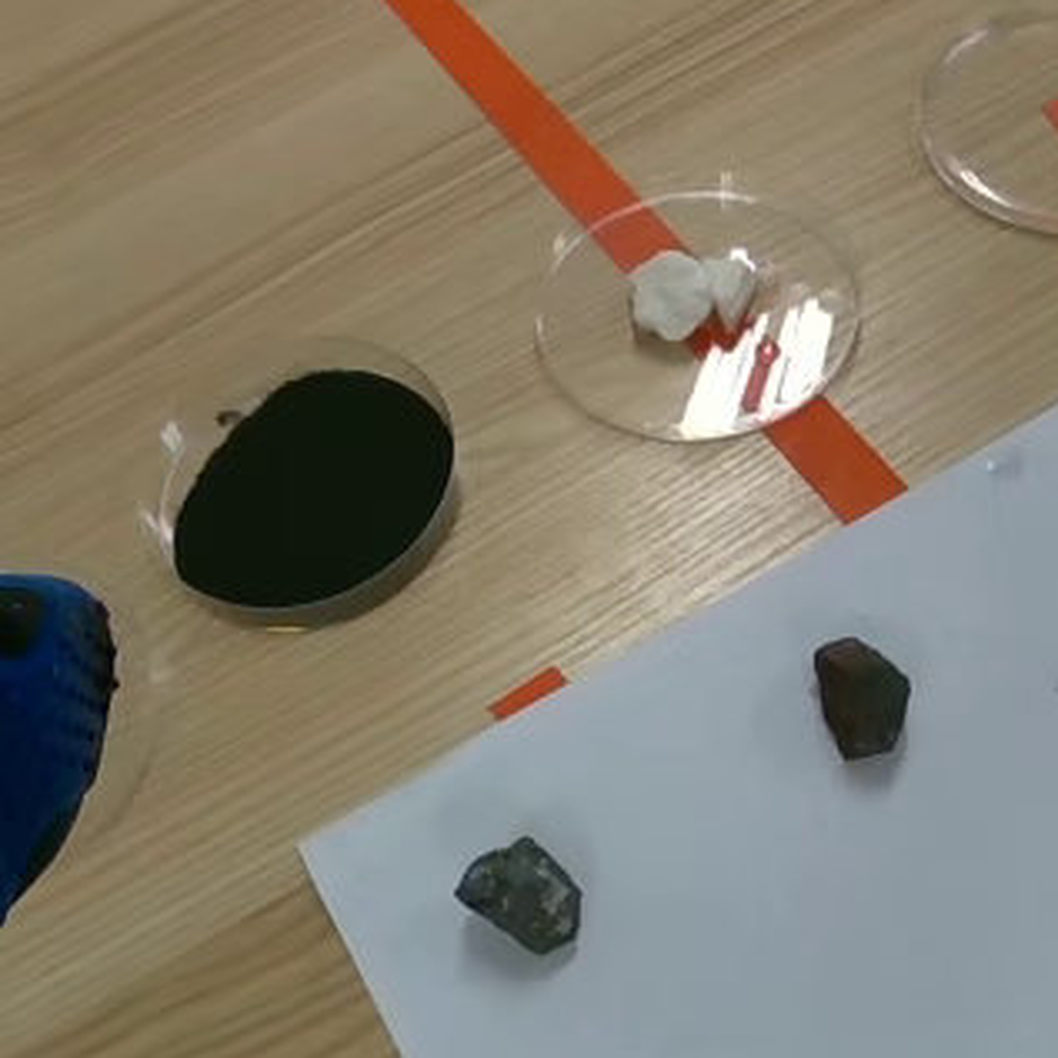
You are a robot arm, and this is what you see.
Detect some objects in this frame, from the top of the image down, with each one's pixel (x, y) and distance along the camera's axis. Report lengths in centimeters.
1. clear petri dish: [799, 335], 36.2 cm
2. clear plastic container: [191, 438], 37.9 cm
3. petri dish with black powder: [308, 495], 35.9 cm
4. dark rock: [862, 695], 29.4 cm
5. dark rock: [518, 889], 28.3 cm

